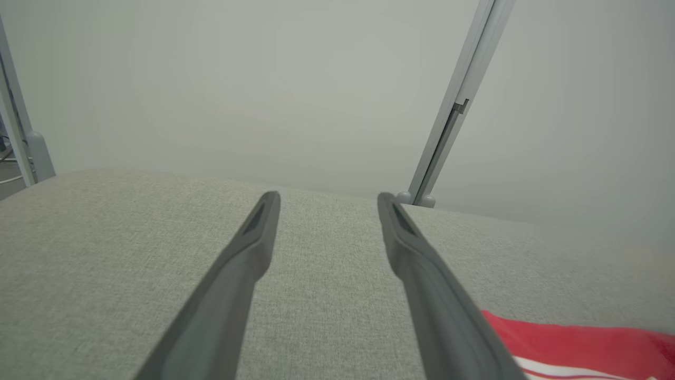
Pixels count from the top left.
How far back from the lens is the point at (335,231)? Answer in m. Roughly 0.298 metres
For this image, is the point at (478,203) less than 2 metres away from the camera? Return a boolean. True
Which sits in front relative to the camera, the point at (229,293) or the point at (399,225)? The point at (229,293)
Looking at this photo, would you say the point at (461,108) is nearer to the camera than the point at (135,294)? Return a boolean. False
